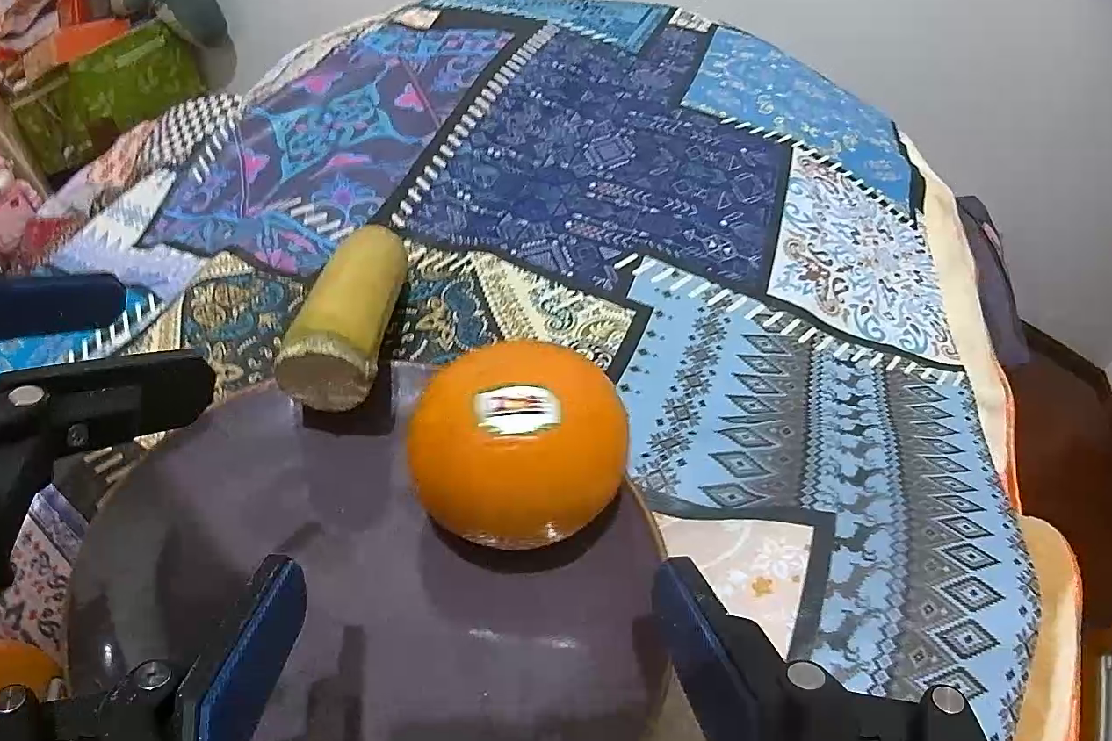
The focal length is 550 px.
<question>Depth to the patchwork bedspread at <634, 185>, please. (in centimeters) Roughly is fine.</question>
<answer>About 28 centimeters from the camera.</answer>
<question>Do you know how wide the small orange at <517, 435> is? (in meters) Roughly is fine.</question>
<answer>roughly 0.06 meters</answer>
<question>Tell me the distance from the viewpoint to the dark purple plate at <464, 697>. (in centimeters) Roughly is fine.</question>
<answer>The depth is 14 centimeters.</answer>
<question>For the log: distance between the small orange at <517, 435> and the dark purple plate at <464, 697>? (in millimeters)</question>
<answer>approx 75 millimeters</answer>
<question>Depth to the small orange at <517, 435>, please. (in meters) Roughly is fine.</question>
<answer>It's 0.14 meters away.</answer>
